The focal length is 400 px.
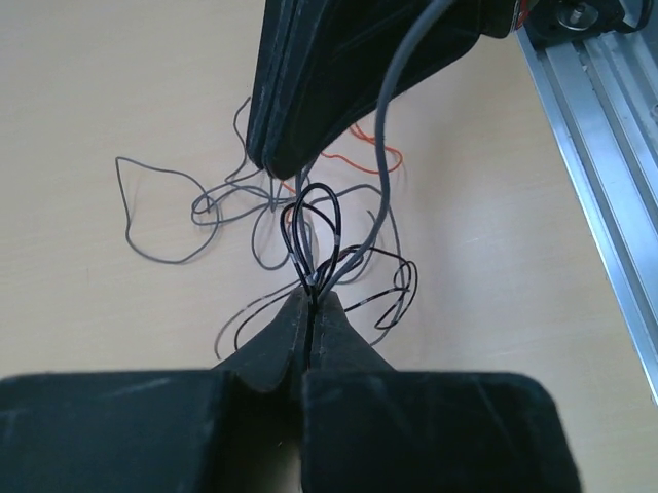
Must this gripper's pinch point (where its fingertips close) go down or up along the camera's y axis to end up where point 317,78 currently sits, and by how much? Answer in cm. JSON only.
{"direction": "up", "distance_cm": 6.1}

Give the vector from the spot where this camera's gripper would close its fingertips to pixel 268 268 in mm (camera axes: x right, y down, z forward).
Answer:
(-41, -4, 153)

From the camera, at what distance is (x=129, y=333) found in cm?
30.4

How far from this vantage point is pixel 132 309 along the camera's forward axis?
30.9 cm

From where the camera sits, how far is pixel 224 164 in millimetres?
336

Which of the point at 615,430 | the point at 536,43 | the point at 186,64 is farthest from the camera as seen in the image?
the point at 186,64

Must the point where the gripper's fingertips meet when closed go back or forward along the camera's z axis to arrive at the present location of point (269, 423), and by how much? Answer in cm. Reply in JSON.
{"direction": "back", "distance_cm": 10.0}

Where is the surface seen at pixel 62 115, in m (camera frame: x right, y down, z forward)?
(-0.257, -0.130, 0.379)

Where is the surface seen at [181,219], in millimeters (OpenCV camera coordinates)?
(-122, -27, 327)

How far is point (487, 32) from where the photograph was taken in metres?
0.128

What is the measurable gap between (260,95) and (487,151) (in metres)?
0.244

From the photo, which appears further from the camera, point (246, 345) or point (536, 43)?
point (536, 43)

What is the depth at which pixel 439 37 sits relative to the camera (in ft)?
0.405

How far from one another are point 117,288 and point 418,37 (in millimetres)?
293

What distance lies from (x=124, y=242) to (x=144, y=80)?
6.40 inches

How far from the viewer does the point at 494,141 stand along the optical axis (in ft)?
1.006

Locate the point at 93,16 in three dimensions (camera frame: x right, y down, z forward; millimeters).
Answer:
(-248, -245, 413)

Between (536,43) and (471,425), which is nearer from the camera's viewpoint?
(471,425)

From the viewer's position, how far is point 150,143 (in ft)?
1.161

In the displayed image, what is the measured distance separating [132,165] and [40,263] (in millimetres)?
111

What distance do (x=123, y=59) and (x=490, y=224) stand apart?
374 mm

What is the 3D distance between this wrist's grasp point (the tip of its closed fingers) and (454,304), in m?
0.156

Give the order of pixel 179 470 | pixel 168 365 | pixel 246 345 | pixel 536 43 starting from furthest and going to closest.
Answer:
pixel 536 43, pixel 168 365, pixel 246 345, pixel 179 470

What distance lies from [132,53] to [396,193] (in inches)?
11.76

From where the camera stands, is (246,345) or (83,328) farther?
(83,328)

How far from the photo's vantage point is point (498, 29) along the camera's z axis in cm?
12.5

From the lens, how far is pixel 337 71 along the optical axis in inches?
4.19
